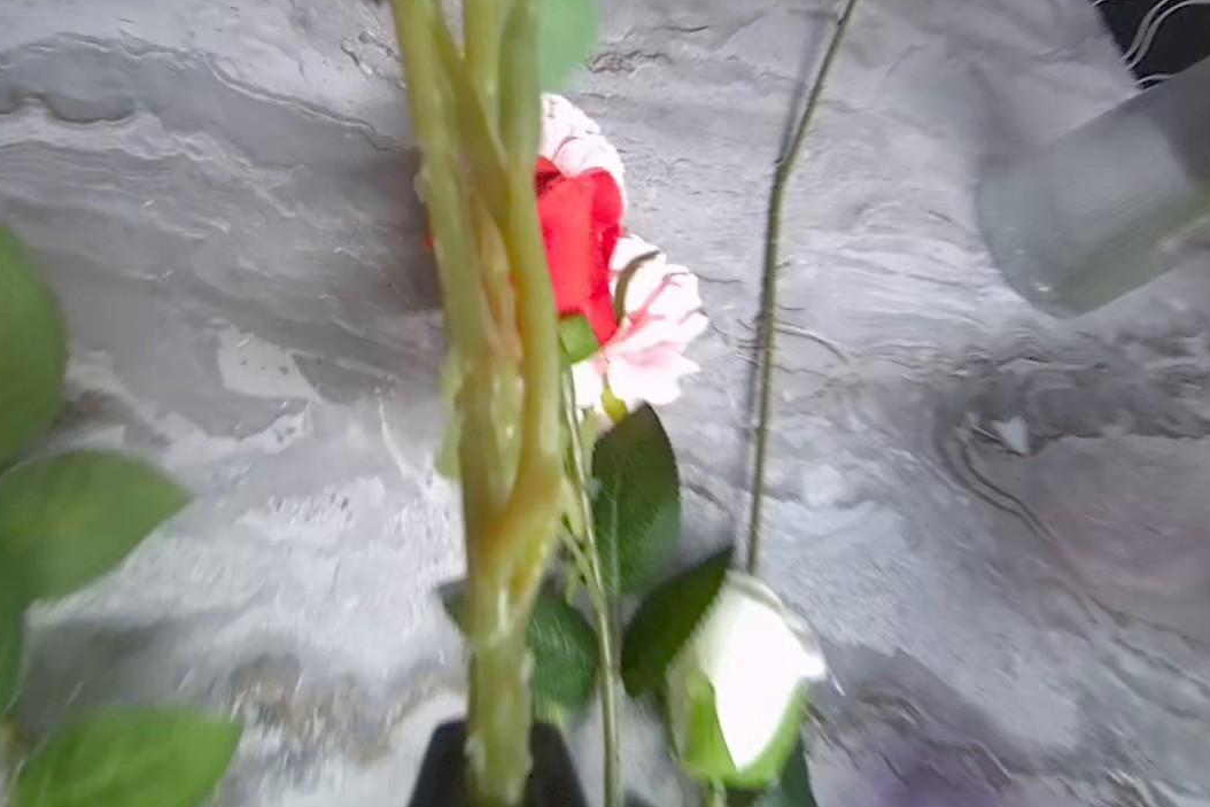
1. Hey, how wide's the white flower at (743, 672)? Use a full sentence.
The physical width of the white flower at (743, 672) comes out to 4.2 cm.
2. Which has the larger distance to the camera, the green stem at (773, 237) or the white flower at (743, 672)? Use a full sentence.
Between the green stem at (773, 237) and the white flower at (743, 672), the more distant from the lens is the green stem.
